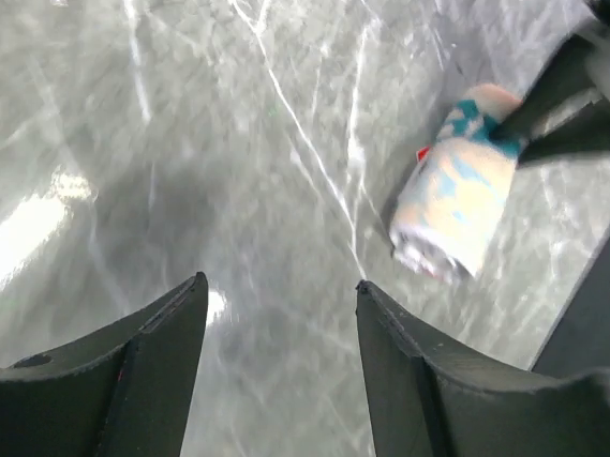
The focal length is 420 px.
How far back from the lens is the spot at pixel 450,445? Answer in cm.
Roughly 6.0 centimetres from the viewpoint.
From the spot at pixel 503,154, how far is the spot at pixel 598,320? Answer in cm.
That's roughly 25.7 centimetres.
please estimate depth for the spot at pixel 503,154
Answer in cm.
About 26.8 centimetres.
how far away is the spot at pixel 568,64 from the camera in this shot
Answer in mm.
About 202 millimetres.
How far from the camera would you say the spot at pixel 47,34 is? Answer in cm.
Estimated at 20.1 centimetres.
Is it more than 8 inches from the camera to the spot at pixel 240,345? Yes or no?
Yes.
